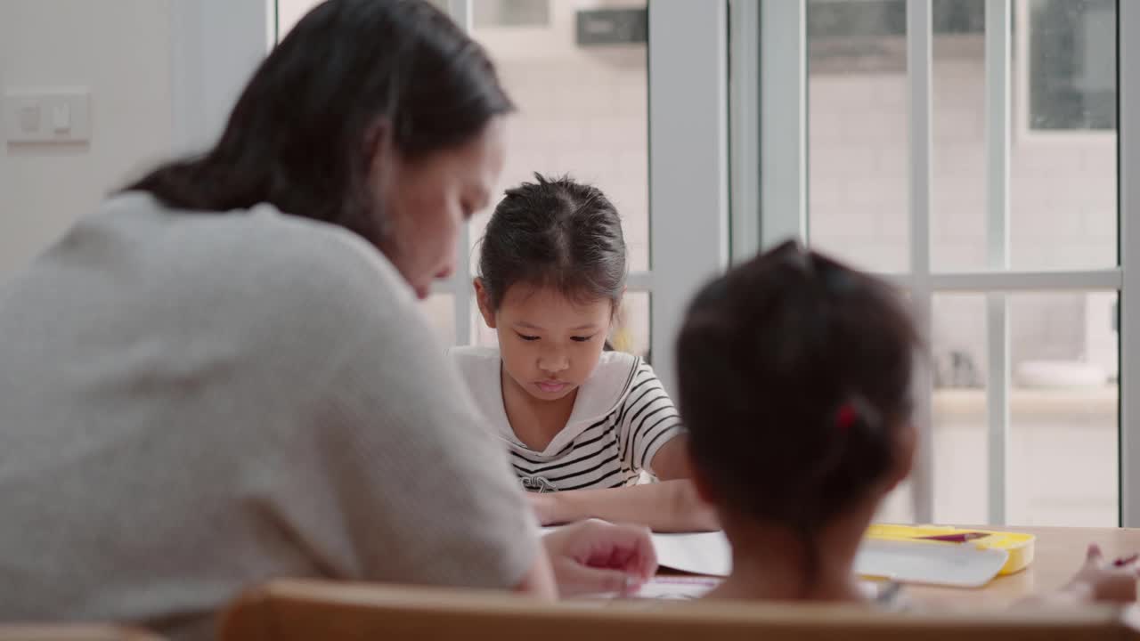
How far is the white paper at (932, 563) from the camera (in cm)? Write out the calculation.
Edges: (856, 557), (1002, 568)
Real size ≈ 13.1 cm
Size in pixels = √((1002 - 856)² + (568 - 557)²) = 146 px
Focal length ≈ 2840 px
Depth = focal length · real size / size in pixels = 2840 · 13.1 / 146 = 254.8 cm
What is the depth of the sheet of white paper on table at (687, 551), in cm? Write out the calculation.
Edges: (656, 555), (731, 552)
Real size ≈ 6.8 cm
Size in pixels = √((731 - 656)² + (555 - 552)²) = 75 px
Depth = focal length · real size / size in pixels = 2840 · 6.8 / 75 = 257.5 cm
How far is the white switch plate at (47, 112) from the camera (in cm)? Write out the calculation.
Edges: (5, 117), (91, 116)
Real size ≈ 10.0 cm
Size in pixels = √((91 - 5)² + (117 - 116)²) = 86 px
Depth = focal length · real size / size in pixels = 2840 · 10.0 / 86 = 330.2 cm
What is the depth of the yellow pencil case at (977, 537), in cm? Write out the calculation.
Edges: (870, 537), (1035, 551)
Real size ≈ 15.2 cm
Size in pixels = √((1035 - 870)² + (551 - 537)²) = 166 px
Depth = focal length · real size / size in pixels = 2840 · 15.2 / 166 = 260.0 cm
